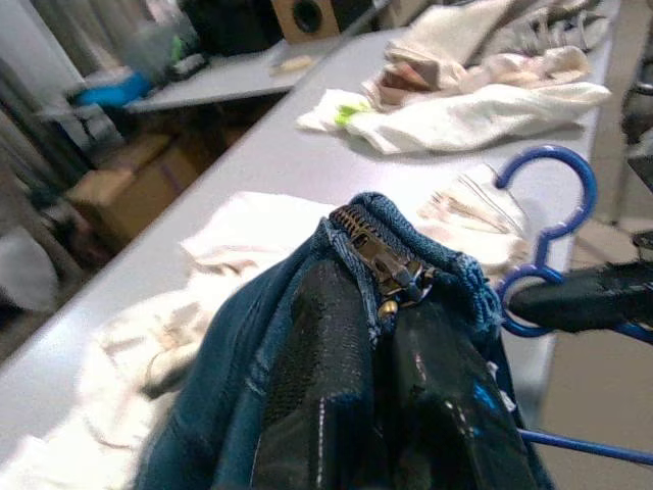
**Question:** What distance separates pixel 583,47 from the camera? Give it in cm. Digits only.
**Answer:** 75.5

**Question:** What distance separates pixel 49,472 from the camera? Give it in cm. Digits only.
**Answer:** 45.3

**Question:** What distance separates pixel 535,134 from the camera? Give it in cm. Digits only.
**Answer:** 63.1

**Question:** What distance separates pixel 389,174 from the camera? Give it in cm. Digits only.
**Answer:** 67.4

